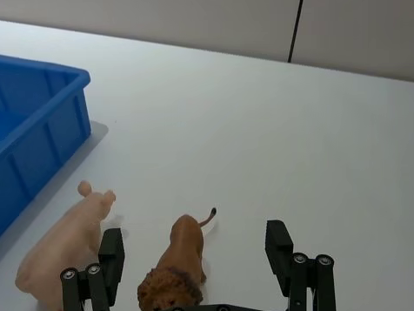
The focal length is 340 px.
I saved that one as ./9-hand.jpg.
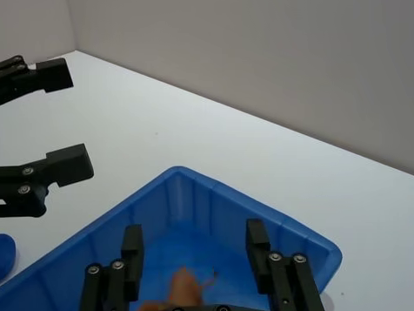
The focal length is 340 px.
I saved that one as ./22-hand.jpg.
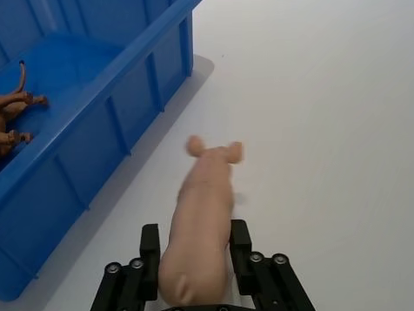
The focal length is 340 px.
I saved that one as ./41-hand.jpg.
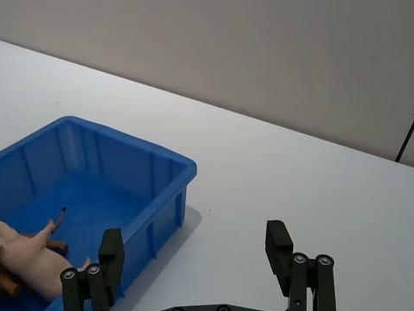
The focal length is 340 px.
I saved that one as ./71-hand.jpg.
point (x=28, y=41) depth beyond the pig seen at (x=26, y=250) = 18.4 inches.
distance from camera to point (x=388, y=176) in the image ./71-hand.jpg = 18.0 inches.
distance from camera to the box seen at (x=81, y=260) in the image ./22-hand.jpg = 11.2 inches.
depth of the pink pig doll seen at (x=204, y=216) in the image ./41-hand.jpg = 6.4 inches.
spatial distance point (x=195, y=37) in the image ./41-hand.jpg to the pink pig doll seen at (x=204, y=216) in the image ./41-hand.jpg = 8.7 inches.
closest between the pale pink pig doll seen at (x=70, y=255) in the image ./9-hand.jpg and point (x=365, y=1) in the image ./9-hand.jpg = The pale pink pig doll seen at (x=70, y=255) in the image ./9-hand.jpg.
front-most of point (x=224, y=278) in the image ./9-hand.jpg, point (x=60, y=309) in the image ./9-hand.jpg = Point (x=60, y=309) in the image ./9-hand.jpg.
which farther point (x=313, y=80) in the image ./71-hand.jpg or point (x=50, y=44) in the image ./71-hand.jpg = Point (x=50, y=44) in the image ./71-hand.jpg.
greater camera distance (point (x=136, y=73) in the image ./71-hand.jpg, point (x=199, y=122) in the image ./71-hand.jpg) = Point (x=136, y=73) in the image ./71-hand.jpg.
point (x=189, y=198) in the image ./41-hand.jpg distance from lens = 6.6 inches.
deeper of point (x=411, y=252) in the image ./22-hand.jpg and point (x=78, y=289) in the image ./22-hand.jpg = Point (x=411, y=252) in the image ./22-hand.jpg.
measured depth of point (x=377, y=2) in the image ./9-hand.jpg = 17.7 inches.
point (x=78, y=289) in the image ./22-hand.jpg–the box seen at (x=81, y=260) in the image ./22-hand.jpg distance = 1.2 inches.
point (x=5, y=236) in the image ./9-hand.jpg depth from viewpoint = 10.6 inches.
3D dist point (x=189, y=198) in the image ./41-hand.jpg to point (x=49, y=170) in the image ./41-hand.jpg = 2.8 inches.
